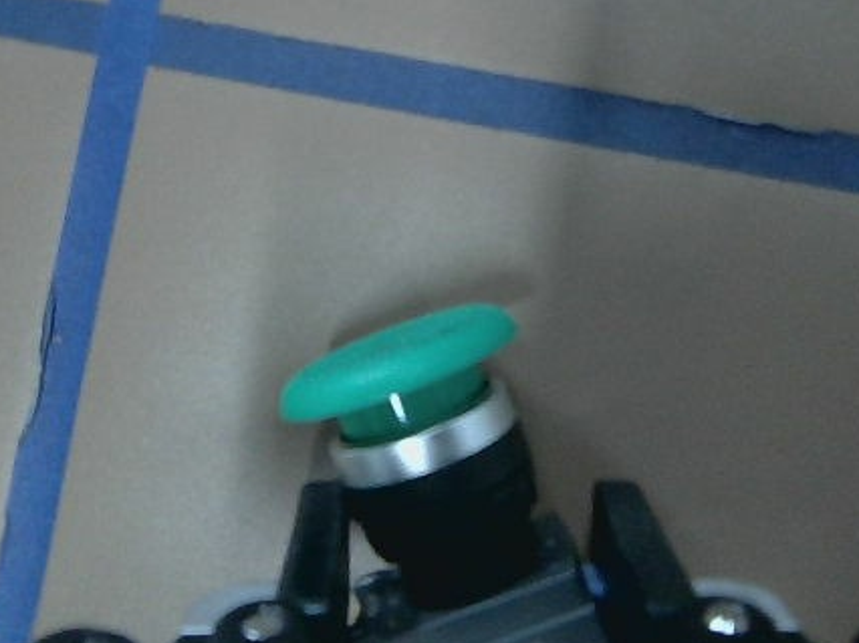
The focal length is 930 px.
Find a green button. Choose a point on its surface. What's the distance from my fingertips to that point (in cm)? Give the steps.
Where the fingertips would meet: pixel (478, 525), depth ~ 16.0 cm
Green button: pixel (408, 377), depth ~ 13.5 cm
Ahead = object depth - fingertip depth = 13.5 - 16.0 = -2.5 cm
Right of the fingertips ~ -1.2 cm
Down from the fingertips ~ -3.1 cm
Straight-line distance = sqrt(ahead**2 + right**2 + down**2) = sqrt((-2.5)**2 + (-1.2)**2 + (-3.1)**2) = 4.2 cm
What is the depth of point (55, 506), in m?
0.18
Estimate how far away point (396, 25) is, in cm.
17.1
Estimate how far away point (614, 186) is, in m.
0.17
